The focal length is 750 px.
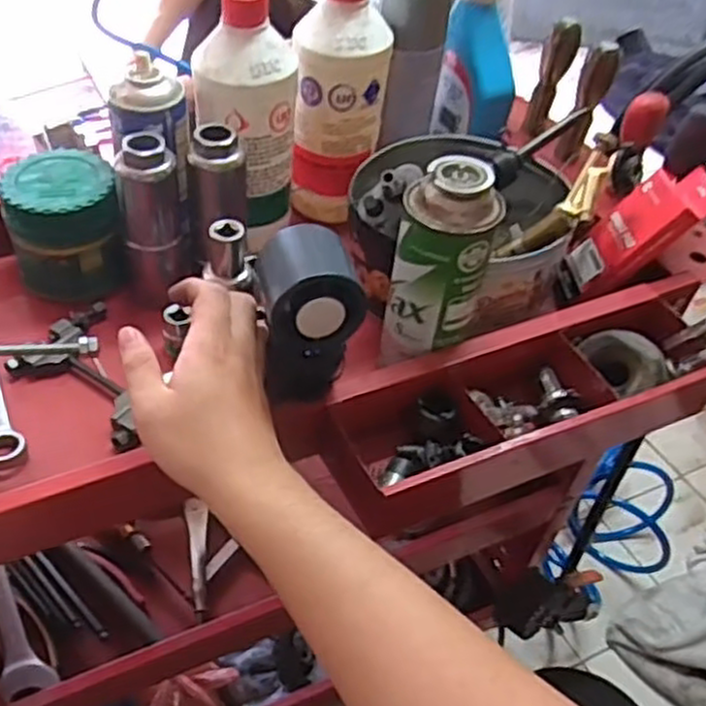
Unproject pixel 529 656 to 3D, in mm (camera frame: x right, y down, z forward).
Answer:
(264, 467, 1157)

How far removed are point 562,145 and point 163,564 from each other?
1.966 feet

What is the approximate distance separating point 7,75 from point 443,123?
5.567 ft

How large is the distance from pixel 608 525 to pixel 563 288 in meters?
0.756

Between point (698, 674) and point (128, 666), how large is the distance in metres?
0.888

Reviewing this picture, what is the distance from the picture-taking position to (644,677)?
3.821 feet

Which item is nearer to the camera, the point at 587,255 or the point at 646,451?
the point at 587,255

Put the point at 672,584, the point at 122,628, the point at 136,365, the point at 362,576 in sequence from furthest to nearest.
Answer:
the point at 672,584 > the point at 122,628 > the point at 136,365 > the point at 362,576

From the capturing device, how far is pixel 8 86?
2.008 meters

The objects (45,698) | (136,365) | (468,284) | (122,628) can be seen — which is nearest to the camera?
(136,365)

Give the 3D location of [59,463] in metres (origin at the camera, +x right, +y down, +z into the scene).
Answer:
(-0.220, 0.083, 0.532)

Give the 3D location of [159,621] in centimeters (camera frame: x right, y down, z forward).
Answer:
(-20.3, 28.1, 74.2)

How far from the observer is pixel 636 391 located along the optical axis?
1.953 feet

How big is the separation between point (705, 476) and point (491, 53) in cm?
102.7

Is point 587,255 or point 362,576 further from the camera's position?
point 587,255

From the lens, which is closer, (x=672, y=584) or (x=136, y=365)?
(x=136, y=365)

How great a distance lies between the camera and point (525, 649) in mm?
1161

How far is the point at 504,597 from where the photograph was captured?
3.659 feet

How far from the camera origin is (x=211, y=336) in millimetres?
451

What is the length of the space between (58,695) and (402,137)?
0.637 m

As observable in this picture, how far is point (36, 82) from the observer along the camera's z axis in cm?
202.9

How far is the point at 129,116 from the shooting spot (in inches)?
23.71

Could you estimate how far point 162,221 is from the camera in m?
0.618
